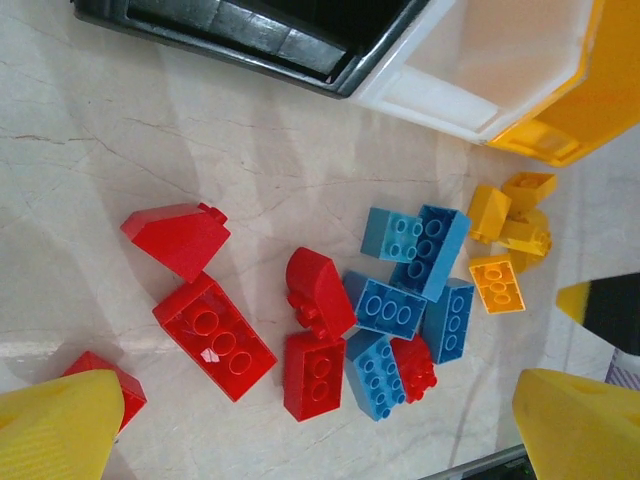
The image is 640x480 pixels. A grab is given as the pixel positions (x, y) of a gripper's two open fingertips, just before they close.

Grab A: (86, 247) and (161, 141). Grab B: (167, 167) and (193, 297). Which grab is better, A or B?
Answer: B

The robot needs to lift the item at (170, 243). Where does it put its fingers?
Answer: [[137, 274], [206, 176]]

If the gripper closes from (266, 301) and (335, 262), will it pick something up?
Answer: Yes

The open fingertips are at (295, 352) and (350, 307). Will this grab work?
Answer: No

